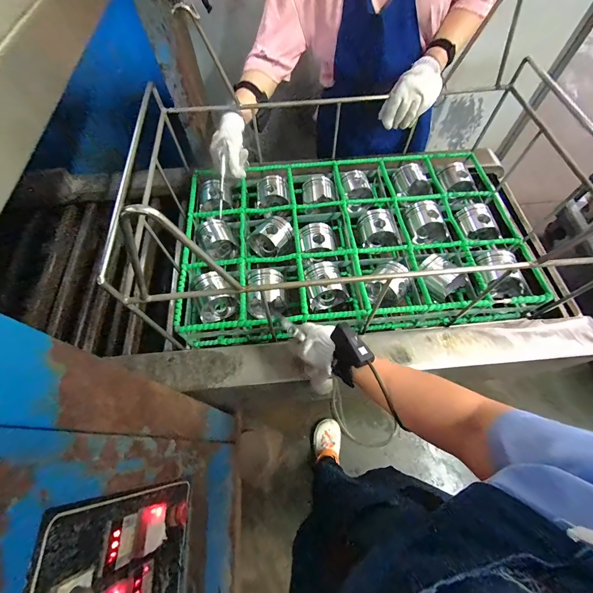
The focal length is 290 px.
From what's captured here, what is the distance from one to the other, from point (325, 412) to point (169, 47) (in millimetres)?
1253

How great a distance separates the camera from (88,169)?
0.849 metres

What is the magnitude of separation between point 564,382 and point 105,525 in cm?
168.4

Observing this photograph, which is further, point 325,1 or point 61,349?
point 325,1

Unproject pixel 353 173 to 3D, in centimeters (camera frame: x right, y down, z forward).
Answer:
(16.0, -34.6, 80.7)

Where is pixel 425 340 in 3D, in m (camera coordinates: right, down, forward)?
(0.281, 0.095, 0.624)

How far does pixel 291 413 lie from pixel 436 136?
149.6cm

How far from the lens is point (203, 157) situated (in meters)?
0.873

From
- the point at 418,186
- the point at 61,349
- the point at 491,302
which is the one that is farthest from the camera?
the point at 418,186

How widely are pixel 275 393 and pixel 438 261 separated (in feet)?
2.821

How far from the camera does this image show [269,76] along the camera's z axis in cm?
71.9

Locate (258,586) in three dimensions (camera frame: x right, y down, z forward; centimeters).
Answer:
(-13.5, 101.9, 100.9)

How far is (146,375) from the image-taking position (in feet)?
1.957

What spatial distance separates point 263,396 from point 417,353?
78.9 centimetres

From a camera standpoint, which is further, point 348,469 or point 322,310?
point 348,469

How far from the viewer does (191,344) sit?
655mm

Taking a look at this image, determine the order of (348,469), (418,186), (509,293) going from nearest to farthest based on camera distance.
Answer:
(509,293) → (418,186) → (348,469)

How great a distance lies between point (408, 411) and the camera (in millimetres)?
383

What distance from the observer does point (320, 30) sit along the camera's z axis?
0.701m

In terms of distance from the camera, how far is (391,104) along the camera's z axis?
0.678 meters

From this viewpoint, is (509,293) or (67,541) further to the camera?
(509,293)

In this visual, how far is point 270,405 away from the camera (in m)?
1.217

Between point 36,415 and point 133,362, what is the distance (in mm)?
375
